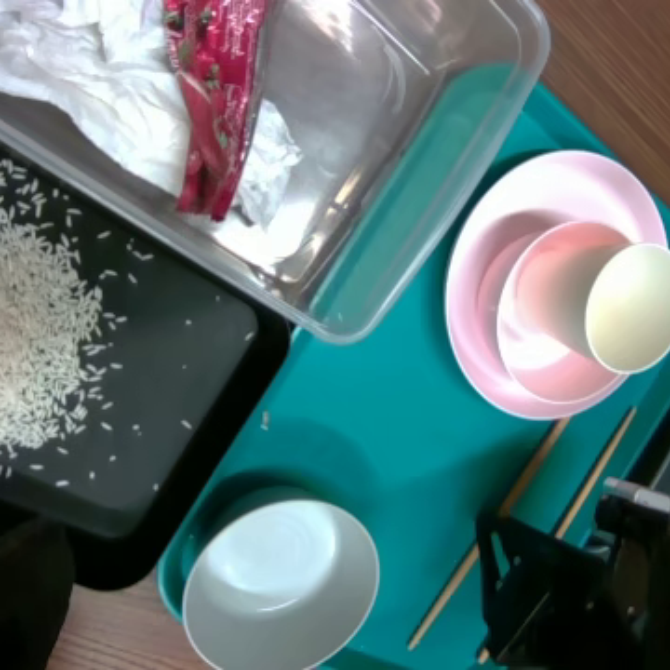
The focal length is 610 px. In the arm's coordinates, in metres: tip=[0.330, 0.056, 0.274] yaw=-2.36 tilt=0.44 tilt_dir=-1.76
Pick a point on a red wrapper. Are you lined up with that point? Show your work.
Red wrapper: pixel (214, 26)
Going straight down, the gripper lands at: (185, 298)
Gap right in the picture ~ 0.015 m
Gap up in the picture ~ 0.136 m
Picture right, in the arm's axes = (cos(yaw), sin(yaw)) = (cos(-2.36), sin(-2.36)) = (-0.710, -0.704)
Picture up, in the arm's axes = (-sin(yaw), cos(yaw)) = (0.704, -0.710)
Move = gap right * picture right + gap up * picture up = 0.015 * (-0.710, -0.704) + 0.136 * (0.704, -0.710) = (0.085, -0.107) m
Goal = tip + move = (0.330, 0.056) + (0.085, -0.107) = (0.415, -0.051) m
Distance to move = sqrt(0.085**2 + (-0.107)**2) = 0.137 m
Lined up (within 0.02 m)? 0.137 >= 0.02, so no
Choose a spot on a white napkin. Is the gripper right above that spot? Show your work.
White napkin: pixel (69, 54)
Going straight down, the gripper lands at: (185, 298)
Gap right in the picture ~ -0.049 m
Gap up in the picture ~ 0.121 m
Picture right, in the arm's axes = (cos(yaw), sin(yaw)) = (cos(-2.36), sin(-2.36)) = (-0.710, -0.704)
Picture up, in the arm's axes = (-sin(yaw), cos(yaw)) = (0.704, -0.710)
Move = gap right * picture right + gap up * picture up = -0.049 * (-0.710, -0.704) + 0.121 * (0.704, -0.710) = (0.120, -0.051) m
Goal = tip + move = (0.330, 0.056) + (0.120, -0.051) = (0.450, 0.005) m
Distance to move = sqrt(0.120**2 + (-0.051)**2) = 0.130 m
Lined up (within 0.02 m)? 0.130 >= 0.02, so no
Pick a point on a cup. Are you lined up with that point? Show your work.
Cup: pixel (598, 289)
Going straight down, the gripper lands at: (185, 298)
Gap right in the picture ~ 0.216 m
Gap up in the picture ~ 0.009 m
Picture right, in the arm's axes = (cos(yaw), sin(yaw)) = (cos(-2.36), sin(-2.36)) = (-0.710, -0.704)
Picture up, in the arm's axes = (-sin(yaw), cos(yaw)) = (0.704, -0.710)
Move = gap right * picture right + gap up * picture up = 0.216 * (-0.710, -0.704) + 0.009 * (0.704, -0.710) = (-0.147, -0.158) m
Goal = tip + move = (0.330, 0.056) + (-0.147, -0.158) = (0.183, -0.102) m
Distance to move = sqrt((-0.147)**2 + (-0.158)**2) = 0.216 m
Lined up (within 0.02 m)? 0.216 >= 0.02, so no
